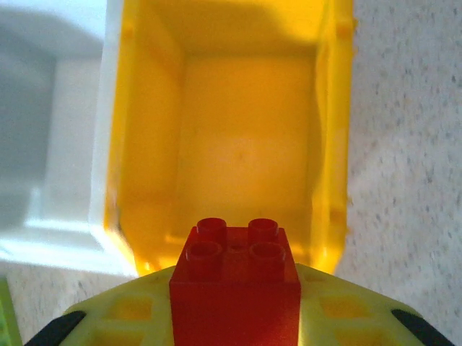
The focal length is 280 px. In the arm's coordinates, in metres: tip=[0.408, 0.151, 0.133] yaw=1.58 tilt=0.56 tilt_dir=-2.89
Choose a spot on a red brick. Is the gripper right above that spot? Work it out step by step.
Red brick: pixel (234, 285)
Where the gripper would land: (236, 280)
Offset right in the image ≈ 0.003 m
Offset up in the image ≈ 0.007 m
Image right, in the arm's axes = (cos(yaw), sin(yaw)) = (cos(1.58), sin(1.58)) = (-0.009, 1.000)
Image up, in the arm's axes = (-sin(yaw), cos(yaw)) = (-1.000, -0.009)
Move = offset right · image right + offset up · image up = 0.003 · (-0.009, 1.000) + 0.007 · (-1.000, -0.009) = (-0.007, 0.003) m
Target = tip + move = (0.408, 0.151) + (-0.007, 0.003) = (0.401, 0.154) m
Length of the move = √((-0.007)² + 0.003²) = 0.008 m
Lined up (within 0.02 m)? 0.008 < 0.02, so yes
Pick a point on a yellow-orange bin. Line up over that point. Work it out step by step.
Yellow-orange bin: pixel (245, 151)
Where the gripper would land: (236, 280)
Offset right in the image ≈ -0.009 m (as if seen from straight overhead; perspective puts the point's pixel right of the landing spot)
Offset up in the image ≈ 0.063 m
Image right, in the arm's axes = (cos(yaw), sin(yaw)) = (cos(1.58), sin(1.58)) = (-0.009, 1.000)
Image up, in the arm's axes = (-sin(yaw), cos(yaw)) = (-1.000, -0.009)
Move = offset right · image right + offset up · image up = -0.009 · (-0.009, 1.000) + 0.063 · (-1.000, -0.009) = (-0.063, -0.010) m
Target = tip + move = (0.408, 0.151) + (-0.063, -0.010) = (0.345, 0.141) m
Length of the move = √((-0.063)² + (-0.010)²) = 0.064 m
Lined up before moving (within 0.02 m)? 0.064 ≥ 0.02, so no
